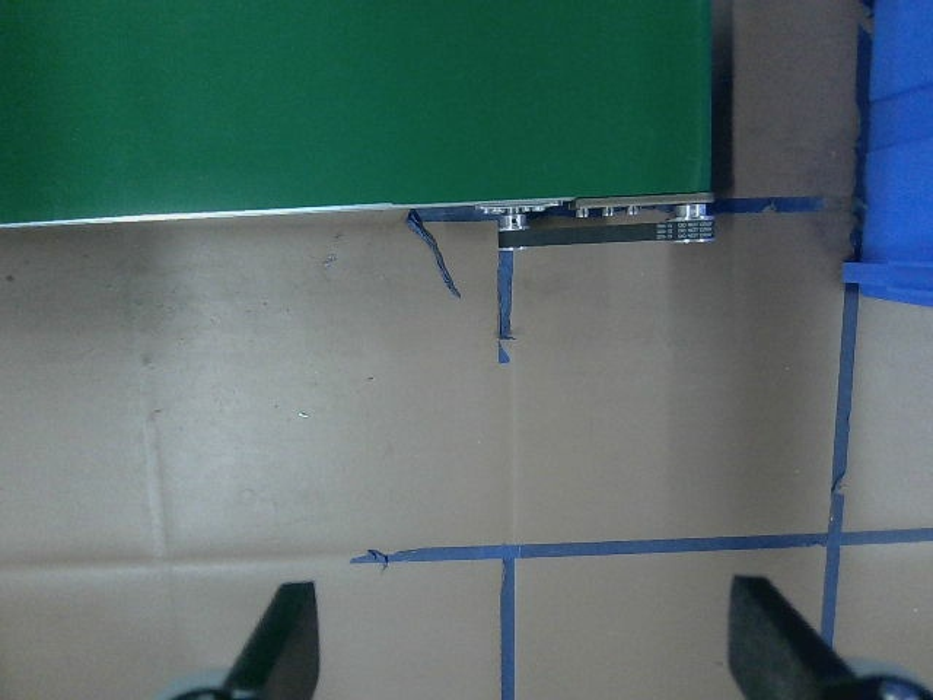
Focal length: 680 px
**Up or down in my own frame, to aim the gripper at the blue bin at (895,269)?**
up

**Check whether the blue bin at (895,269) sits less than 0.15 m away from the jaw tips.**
no

